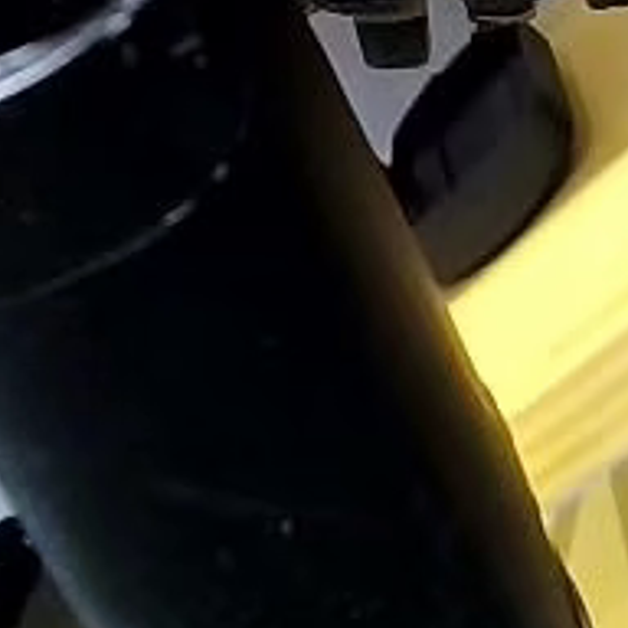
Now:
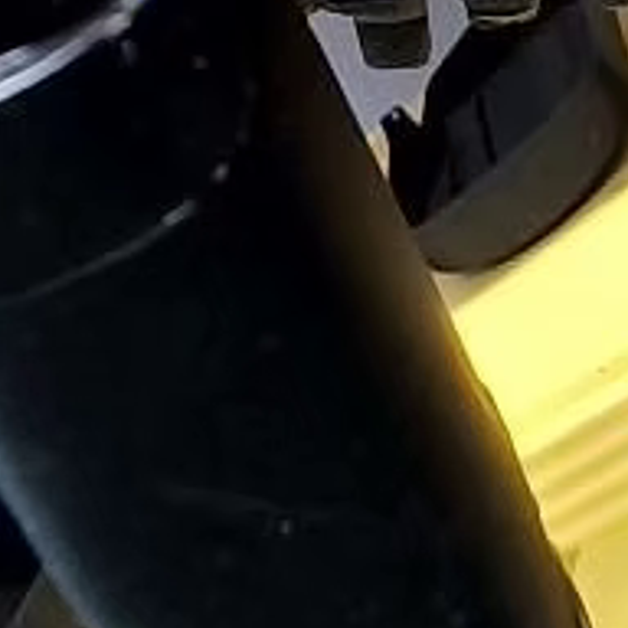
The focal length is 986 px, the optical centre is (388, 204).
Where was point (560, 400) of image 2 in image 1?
[513, 384]
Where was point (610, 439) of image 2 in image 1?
[555, 413]
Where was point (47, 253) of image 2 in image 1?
on the gripper
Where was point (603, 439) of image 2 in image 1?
[549, 413]
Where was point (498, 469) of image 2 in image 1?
on the gripper
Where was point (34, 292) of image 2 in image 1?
on the gripper
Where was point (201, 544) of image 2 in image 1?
on the gripper
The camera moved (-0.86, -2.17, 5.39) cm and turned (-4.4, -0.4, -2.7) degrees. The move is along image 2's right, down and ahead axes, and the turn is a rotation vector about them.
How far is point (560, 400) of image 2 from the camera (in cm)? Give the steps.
Match in image 1: (513, 384)
Lens distortion: small
With the camera's turn undone = (513, 384) rotated by (4.4, 0.4, 2.7) degrees = (512, 313)
Shift in y = 313 − 400 = -87 px
Pixels from centre = 313 − 204 = 109 px
Depth = (focal length × move down − pixels from centre × move ahead) ÷ shift = (986 × (-2.17) − 109 × 5.39) ÷ (-87) = (-2139.62 − 587.51) ÷ (-87) = -2727.13 ÷ (-87) = 31.3 cm
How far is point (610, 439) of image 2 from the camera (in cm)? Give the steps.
Match in image 1: (555, 413)
Lens distortion: small
With the camera's turn undone = (555, 413) rotated by (4.4, 0.4, 2.7) degrees = (552, 343)
Shift in y = 343 − 439 = -96 px
Pixels from centre = 343 − 204 = 139 px
Depth = (focal length × move down − pixels from centre × move ahead) ÷ shift = (986 × (-2.17) − 139 × 5.39) ÷ (-96) = (-2139.62 − 749.21) ÷ (-96) = -2888.83 ÷ (-96) = 30.1 cm
